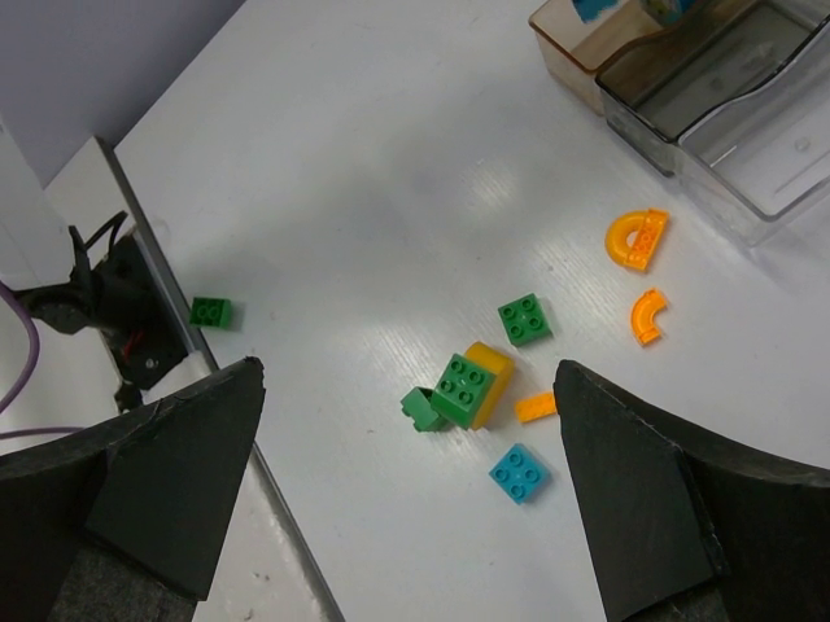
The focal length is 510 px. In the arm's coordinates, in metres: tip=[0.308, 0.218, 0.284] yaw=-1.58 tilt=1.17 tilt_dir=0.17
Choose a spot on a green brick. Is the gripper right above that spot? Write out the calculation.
Green brick: pixel (524, 319)
Spot straight below the gripper: (561, 416)
Error right in the image ≈ -0.021 m
Error up in the image ≈ 0.074 m
Image right, in the arm's axes = (cos(yaw), sin(yaw)) = (cos(-1.58), sin(-1.58)) = (-0.009, -1.000)
Image up, in the arm's axes = (-sin(yaw), cos(yaw)) = (1.000, -0.009)
Move = error right * image right + error up * image up = -0.021 * (-0.009, -1.000) + 0.074 * (1.000, -0.009) = (0.074, 0.020) m
New position = tip + move = (0.308, 0.218) + (0.074, 0.020) = (0.382, 0.238) m
Distance to move = sqrt(0.074^2 + 0.020^2) = 0.077 m
Lined up (within 0.02 m)? 0.077 >= 0.02, so no
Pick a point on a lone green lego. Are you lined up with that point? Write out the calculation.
Lone green lego: pixel (210, 311)
Spot straight below the gripper: (561, 416)
Error right in the image ≈ -0.349 m
Error up in the image ≈ 0.111 m
Image right, in the arm's axes = (cos(yaw), sin(yaw)) = (cos(-1.58), sin(-1.58)) = (-0.009, -1.000)
Image up, in the arm's axes = (-sin(yaw), cos(yaw)) = (1.000, -0.009)
Move = error right * image right + error up * image up = -0.349 * (-0.009, -1.000) + 0.111 * (1.000, -0.009) = (0.114, 0.348) m
New position = tip + move = (0.308, 0.218) + (0.114, 0.348) = (0.422, 0.566) m
Distance to move = sqrt(0.114^2 + 0.348^2) = 0.366 m
Lined up (within 0.02 m)? 0.366 >= 0.02, so no
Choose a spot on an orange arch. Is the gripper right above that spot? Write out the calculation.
Orange arch: pixel (637, 240)
Spot straight below the gripper: (561, 416)
Error right in the image ≈ 0.067 m
Error up in the image ≈ 0.130 m
Image right, in the arm's axes = (cos(yaw), sin(yaw)) = (cos(-1.58), sin(-1.58)) = (-0.009, -1.000)
Image up, in the arm's axes = (-sin(yaw), cos(yaw)) = (1.000, -0.009)
Move = error right * image right + error up * image up = 0.067 * (-0.009, -1.000) + 0.130 * (1.000, -0.009) = (0.129, -0.068) m
New position = tip + move = (0.308, 0.218) + (0.129, -0.068) = (0.437, 0.150) m
Distance to move = sqrt(0.129^2 + (-0.068)^2) = 0.146 m
Lined up (within 0.02 m)? 0.146 >= 0.02, so no
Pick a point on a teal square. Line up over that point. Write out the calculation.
Teal square: pixel (518, 473)
Spot straight below the gripper: (561, 416)
Error right in the image ≈ -0.031 m
Error up in the image ≈ -0.042 m
Image right, in the arm's axes = (cos(yaw), sin(yaw)) = (cos(-1.58), sin(-1.58)) = (-0.009, -1.000)
Image up, in the arm's axes = (-sin(yaw), cos(yaw)) = (1.000, -0.009)
Move = error right * image right + error up * image up = -0.031 * (-0.009, -1.000) + (-0.042) * (1.000, -0.009) = (-0.042, 0.031) m
New position = tip + move = (0.308, 0.218) + (-0.042, 0.031) = (0.266, 0.249) m
Distance to move = sqrt((-0.042)^2 + 0.031^2) = 0.052 m
Already lined up (within 0.02 m)? 0.052 >= 0.02, so no
